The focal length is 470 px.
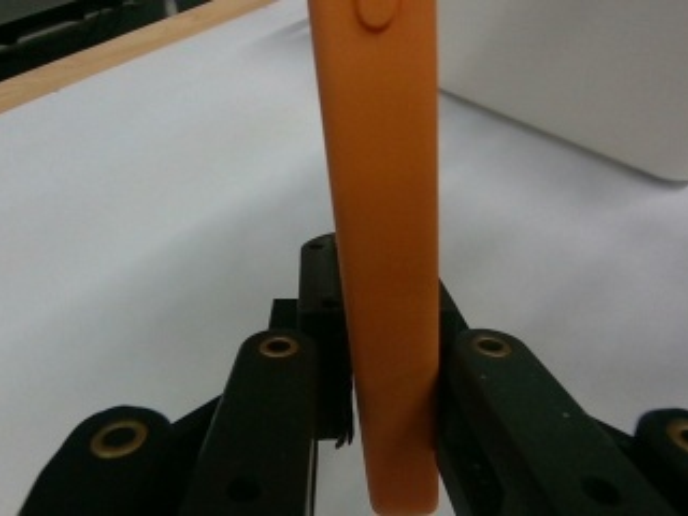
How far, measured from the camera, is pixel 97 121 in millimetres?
307

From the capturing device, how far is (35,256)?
228 mm

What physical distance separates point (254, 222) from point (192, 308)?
5.9 centimetres

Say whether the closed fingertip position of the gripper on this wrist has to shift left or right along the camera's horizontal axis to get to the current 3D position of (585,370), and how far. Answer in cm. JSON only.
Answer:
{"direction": "right", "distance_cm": 9.3}

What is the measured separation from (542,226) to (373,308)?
0.642 ft

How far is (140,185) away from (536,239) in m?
0.22

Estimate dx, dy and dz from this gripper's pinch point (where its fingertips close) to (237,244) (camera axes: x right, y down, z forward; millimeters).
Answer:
(-56, -15, 120)

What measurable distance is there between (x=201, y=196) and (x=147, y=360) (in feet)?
0.33

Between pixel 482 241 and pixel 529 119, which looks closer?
pixel 482 241

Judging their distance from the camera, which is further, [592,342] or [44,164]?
[44,164]

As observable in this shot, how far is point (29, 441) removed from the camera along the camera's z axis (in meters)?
0.17

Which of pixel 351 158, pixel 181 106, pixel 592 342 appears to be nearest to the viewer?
pixel 351 158

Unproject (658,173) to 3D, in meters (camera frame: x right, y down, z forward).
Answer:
(0.166, -0.045, 0.257)

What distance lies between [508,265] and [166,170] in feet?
0.64

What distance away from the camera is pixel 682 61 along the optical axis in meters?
0.22

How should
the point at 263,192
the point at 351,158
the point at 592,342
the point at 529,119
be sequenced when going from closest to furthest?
the point at 351,158 → the point at 592,342 → the point at 263,192 → the point at 529,119

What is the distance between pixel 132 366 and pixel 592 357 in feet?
0.62

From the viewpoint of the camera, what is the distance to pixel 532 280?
0.22 meters

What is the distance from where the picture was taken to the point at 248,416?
60 millimetres

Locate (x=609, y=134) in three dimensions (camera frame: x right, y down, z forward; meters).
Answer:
(0.143, -0.067, 0.261)

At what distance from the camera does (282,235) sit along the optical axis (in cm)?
23.8

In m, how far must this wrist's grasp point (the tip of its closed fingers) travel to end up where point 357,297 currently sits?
0.04

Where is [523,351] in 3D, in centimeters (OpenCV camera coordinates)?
(2.8, 1.5, 7.6)

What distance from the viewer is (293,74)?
34.4cm

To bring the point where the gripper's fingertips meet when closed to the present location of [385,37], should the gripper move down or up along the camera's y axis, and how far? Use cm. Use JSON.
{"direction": "up", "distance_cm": 3.4}

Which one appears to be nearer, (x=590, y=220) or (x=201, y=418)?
(x=201, y=418)

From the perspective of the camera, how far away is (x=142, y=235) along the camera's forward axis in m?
0.24
